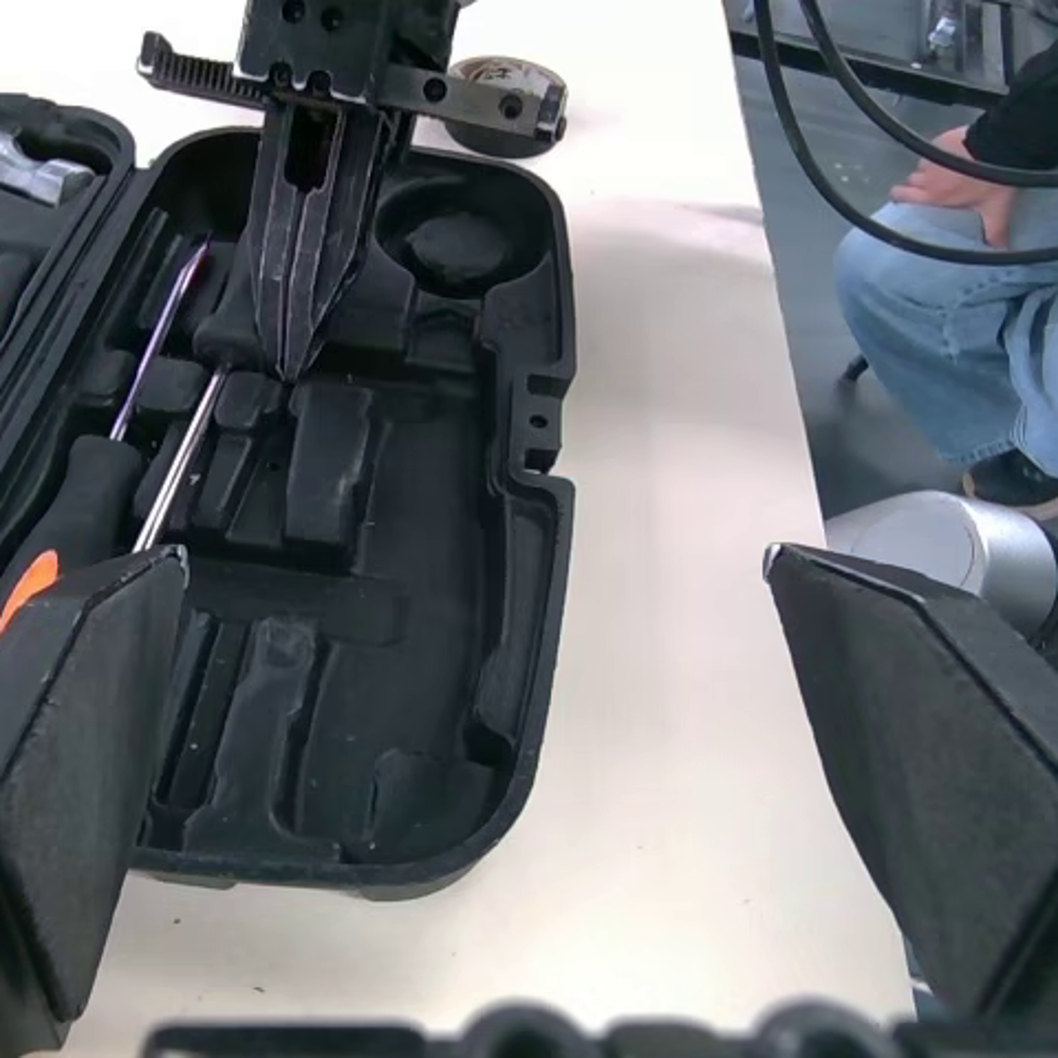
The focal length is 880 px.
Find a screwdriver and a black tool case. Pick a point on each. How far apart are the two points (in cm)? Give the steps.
Screwdriver: pixel (73, 534), depth ≈ 20.8 cm
Black tool case: pixel (373, 512), depth ≈ 23.6 cm
Offset across the image ≈ 7.1 cm
Depth offset = 23.6 - 20.8 = 2.8 cm
Straight-line distance = sqrt(offset across the image^2 + depth offset^2) = sqrt(7.1^2 + 2.8^2) = 7.6 cm
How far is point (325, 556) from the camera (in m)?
0.222
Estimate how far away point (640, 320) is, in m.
0.305
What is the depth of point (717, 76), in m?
0.417
